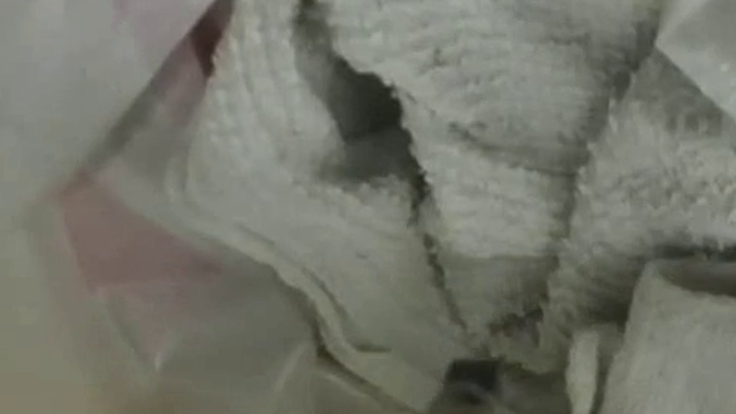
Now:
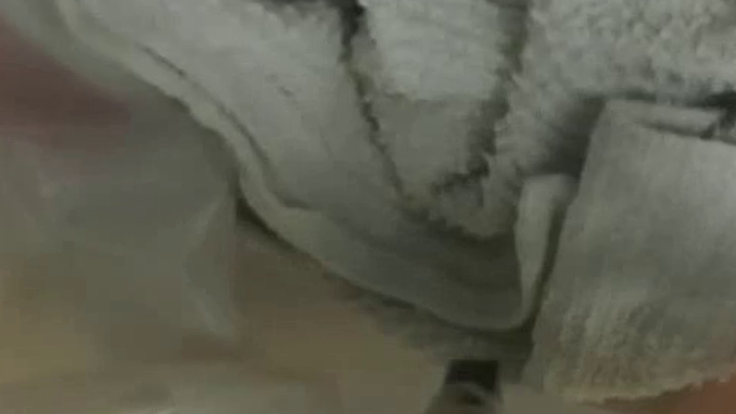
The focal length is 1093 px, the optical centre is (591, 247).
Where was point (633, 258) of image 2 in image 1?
[676, 399]
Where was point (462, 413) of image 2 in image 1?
on the gripper
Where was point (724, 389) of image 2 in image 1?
out of view
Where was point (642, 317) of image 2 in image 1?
out of view
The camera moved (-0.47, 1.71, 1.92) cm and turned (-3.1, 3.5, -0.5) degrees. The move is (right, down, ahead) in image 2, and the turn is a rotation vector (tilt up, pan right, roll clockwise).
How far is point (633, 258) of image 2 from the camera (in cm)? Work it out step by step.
Same point in image 1: (676, 399)
Lens distortion: small
Corrected for the turn = (676, 399) rotated by (3.1, -3.5, 0.5) degrees = (608, 339)
Parallax in y = 339 - 258 = 81 px
Pixels from centre = 339 - 247 = 92 px
Depth = (focal length * move down - pixels from centre * move ahead) / parallax = (1093 * 1.71 - 92 * 1.92) / 81 = (1869.03 - 176.64) / 81 = 1692.39 / 81 = 20.9 cm
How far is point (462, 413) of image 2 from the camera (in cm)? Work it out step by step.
Same point in image 1: it moves with the camera, so can't triangulate
Depth ~ 13.5 cm
